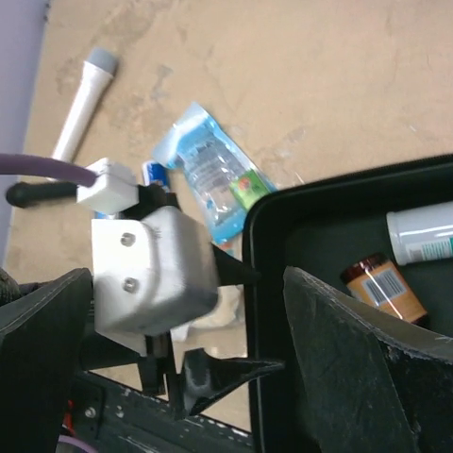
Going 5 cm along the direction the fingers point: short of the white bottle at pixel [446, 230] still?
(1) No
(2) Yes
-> (2)
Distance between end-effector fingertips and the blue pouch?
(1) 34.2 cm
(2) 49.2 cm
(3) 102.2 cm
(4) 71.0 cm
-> (1)
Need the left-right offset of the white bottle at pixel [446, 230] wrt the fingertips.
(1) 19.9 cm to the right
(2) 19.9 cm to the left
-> (1)
